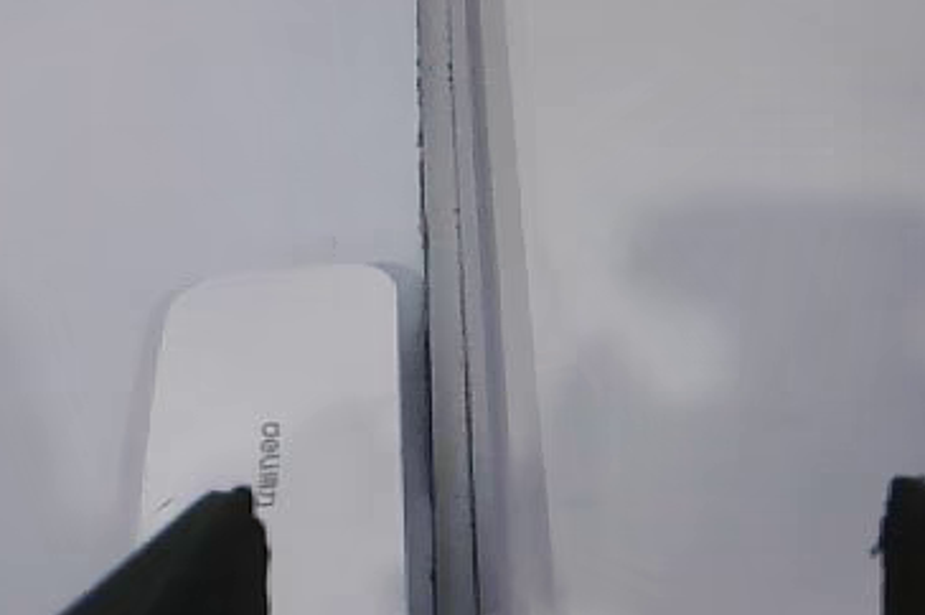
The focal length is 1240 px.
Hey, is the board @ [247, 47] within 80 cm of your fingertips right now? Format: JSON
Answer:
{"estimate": true}
